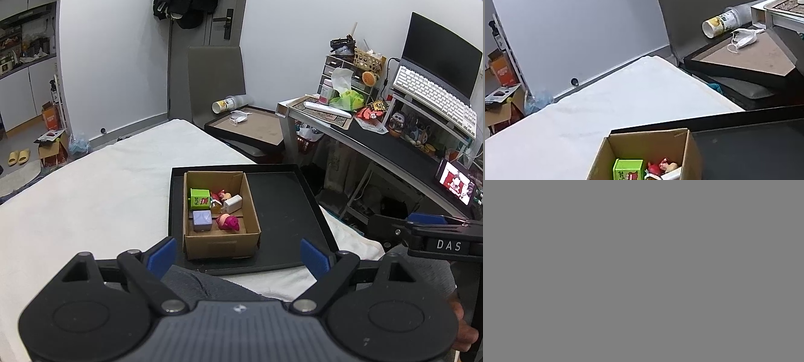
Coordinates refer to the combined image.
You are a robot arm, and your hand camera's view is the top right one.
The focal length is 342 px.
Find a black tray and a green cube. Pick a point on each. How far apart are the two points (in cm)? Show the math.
Black tray: at (762, 175), depth ≈ 57.5 cm
Green cube: at (628, 173), depth ≈ 57.6 cm
Difference across the image ≈ 23.1 cm
Depth difference = 57.6 - 57.5 = 0.1 cm
Distance = sqrt(difference across the image^2 + depth difference^2) = sqrt(23.1^2 + 0.1^2) = 23.1 cm
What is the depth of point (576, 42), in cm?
184.9
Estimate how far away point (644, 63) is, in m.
1.044
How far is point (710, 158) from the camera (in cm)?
63.9
